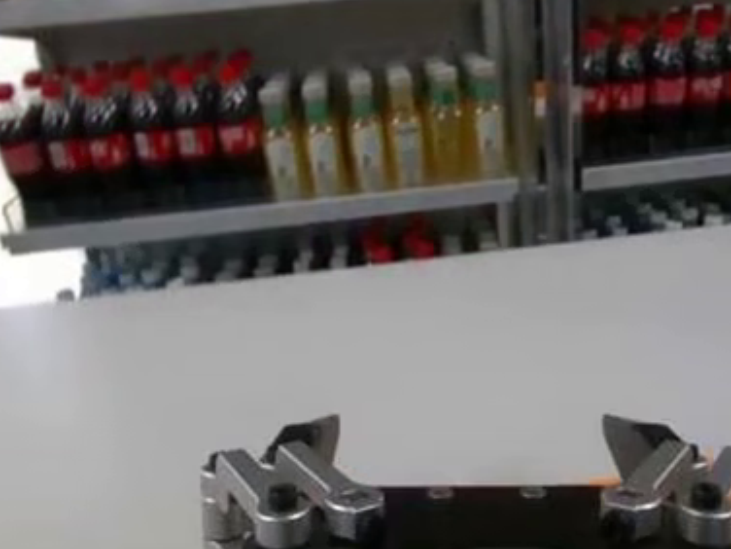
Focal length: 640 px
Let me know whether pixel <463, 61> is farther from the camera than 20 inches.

Yes.

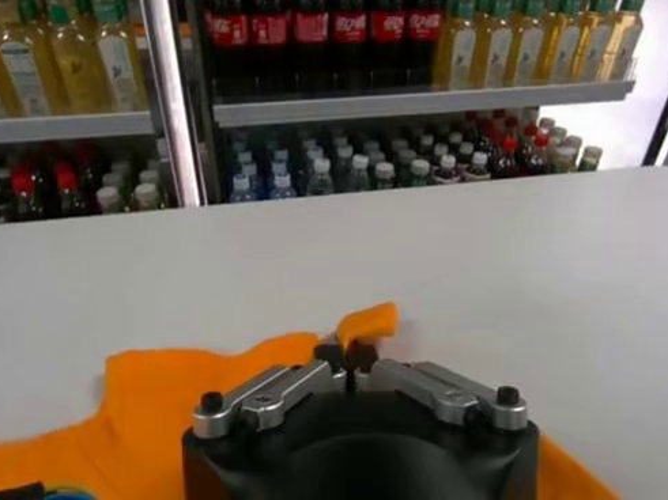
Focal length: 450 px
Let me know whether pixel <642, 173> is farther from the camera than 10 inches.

Yes.

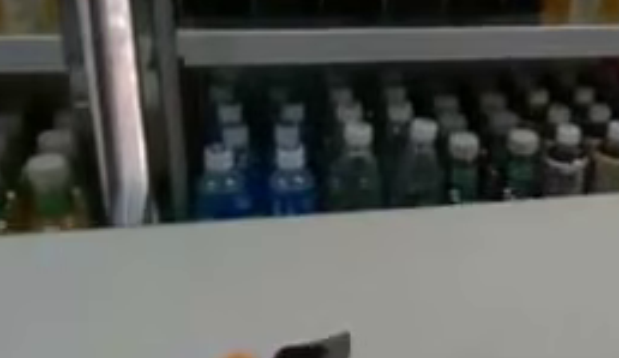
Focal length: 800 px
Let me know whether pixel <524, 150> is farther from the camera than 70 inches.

No.

